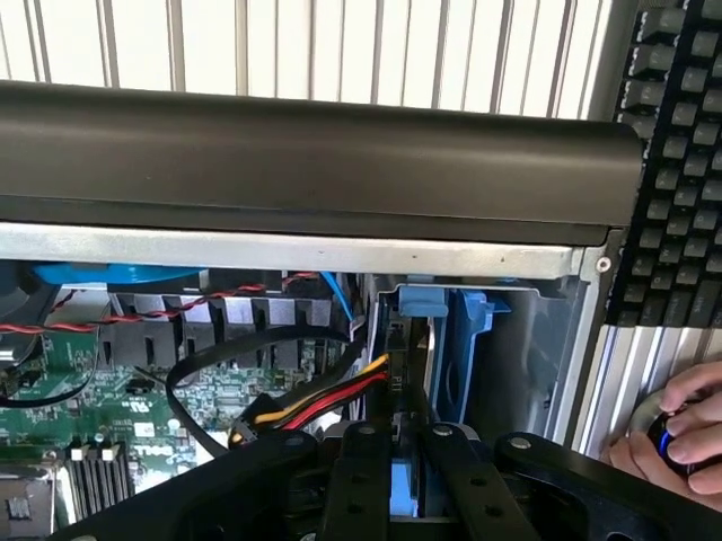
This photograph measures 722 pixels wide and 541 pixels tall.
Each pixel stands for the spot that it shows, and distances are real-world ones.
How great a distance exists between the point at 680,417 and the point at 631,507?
0.336 meters

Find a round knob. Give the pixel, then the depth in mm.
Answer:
(665, 434), 351 mm

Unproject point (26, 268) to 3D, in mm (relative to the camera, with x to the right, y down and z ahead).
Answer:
(-118, -2, 155)

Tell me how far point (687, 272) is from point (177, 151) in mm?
327

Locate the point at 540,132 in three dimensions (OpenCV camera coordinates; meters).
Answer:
(0.054, -0.043, 0.132)

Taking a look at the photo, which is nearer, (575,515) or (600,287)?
(575,515)

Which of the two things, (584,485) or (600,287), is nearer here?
(584,485)

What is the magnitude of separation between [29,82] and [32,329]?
0.075 m

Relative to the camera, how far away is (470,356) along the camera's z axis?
19.0 centimetres

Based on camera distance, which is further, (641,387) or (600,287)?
(641,387)

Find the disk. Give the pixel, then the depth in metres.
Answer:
(458,337), 0.204 metres

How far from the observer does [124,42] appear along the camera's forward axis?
26.6 cm

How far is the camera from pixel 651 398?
0.368 m

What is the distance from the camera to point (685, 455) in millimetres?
325

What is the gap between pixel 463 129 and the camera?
0.425ft

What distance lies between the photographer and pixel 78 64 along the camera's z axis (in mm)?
267

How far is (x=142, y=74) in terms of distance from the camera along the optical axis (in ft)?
0.892

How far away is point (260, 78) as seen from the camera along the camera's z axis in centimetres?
27.8

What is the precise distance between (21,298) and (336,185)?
123 millimetres
